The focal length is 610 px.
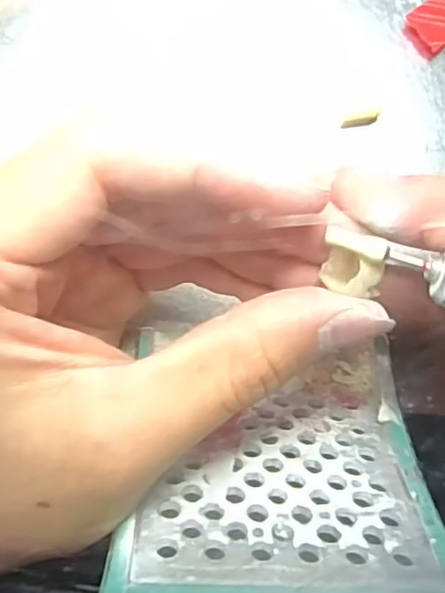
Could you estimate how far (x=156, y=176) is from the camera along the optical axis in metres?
0.109

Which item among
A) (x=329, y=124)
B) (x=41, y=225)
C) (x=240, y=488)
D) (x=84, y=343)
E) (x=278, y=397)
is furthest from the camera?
(x=329, y=124)

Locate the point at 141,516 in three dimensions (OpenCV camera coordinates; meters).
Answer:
(-0.019, 0.049, 0.140)

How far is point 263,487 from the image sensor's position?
0.493ft

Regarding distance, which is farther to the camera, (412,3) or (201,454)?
(412,3)

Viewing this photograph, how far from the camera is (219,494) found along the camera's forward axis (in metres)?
0.147

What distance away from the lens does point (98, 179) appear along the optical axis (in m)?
0.108

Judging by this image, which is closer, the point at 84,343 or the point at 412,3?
the point at 84,343

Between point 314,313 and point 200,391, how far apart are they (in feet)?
0.091

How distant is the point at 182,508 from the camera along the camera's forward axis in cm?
14.3

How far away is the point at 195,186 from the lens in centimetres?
11.0

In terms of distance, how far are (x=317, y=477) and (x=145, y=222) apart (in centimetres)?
7.5

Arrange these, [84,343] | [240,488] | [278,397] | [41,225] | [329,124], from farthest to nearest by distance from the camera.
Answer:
[329,124] → [278,397] → [240,488] → [84,343] → [41,225]

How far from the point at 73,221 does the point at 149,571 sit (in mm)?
73

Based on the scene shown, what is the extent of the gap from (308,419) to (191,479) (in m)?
0.040

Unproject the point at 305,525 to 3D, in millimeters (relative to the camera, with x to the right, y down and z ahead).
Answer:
(18, 51, 141)

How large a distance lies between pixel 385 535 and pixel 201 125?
0.434ft

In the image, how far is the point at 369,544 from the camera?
0.137 m

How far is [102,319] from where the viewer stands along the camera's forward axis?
6.08 inches

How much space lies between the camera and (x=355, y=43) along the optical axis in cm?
20.4

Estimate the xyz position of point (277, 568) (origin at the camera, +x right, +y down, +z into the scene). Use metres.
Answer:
(0.011, 0.056, 0.130)

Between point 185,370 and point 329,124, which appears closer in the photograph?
point 185,370
